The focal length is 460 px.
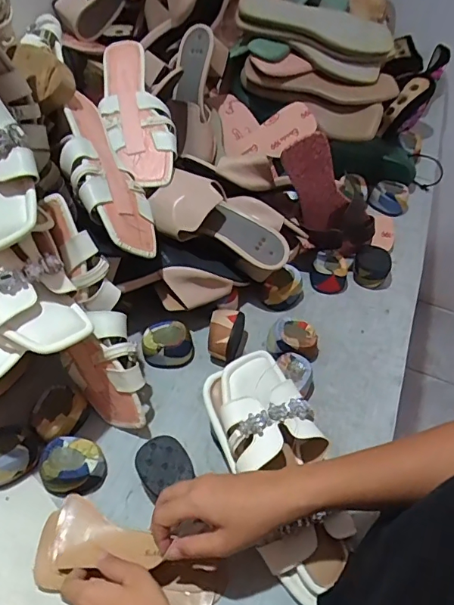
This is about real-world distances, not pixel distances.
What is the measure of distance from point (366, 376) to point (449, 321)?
4.004 ft

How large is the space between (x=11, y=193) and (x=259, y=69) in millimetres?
444

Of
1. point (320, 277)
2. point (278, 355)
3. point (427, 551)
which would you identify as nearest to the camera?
point (427, 551)

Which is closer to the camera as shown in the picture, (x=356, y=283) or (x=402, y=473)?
(x=402, y=473)

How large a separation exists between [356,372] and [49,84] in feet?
1.587

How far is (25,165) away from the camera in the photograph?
38.5 centimetres

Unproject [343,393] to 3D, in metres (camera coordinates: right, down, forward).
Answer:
(0.141, 0.111, 0.563)

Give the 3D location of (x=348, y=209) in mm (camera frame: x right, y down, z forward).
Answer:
(166, -127, 634)

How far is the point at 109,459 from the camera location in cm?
50.5

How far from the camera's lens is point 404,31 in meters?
0.987

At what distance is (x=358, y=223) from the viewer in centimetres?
64.4

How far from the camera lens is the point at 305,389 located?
1.773 ft

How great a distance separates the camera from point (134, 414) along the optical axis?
49.5 centimetres

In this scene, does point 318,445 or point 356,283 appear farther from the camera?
point 356,283

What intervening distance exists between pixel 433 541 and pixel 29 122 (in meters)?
0.521

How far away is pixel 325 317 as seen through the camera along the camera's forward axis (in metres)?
0.649

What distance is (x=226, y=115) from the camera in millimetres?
712

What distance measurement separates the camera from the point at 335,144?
2.469 feet

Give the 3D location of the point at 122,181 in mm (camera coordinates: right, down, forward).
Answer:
(-118, -137, 522)

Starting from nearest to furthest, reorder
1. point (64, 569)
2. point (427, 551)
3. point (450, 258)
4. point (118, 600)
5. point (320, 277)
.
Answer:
point (427, 551), point (118, 600), point (64, 569), point (320, 277), point (450, 258)

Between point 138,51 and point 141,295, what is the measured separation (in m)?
0.327

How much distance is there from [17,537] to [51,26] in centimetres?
61.2
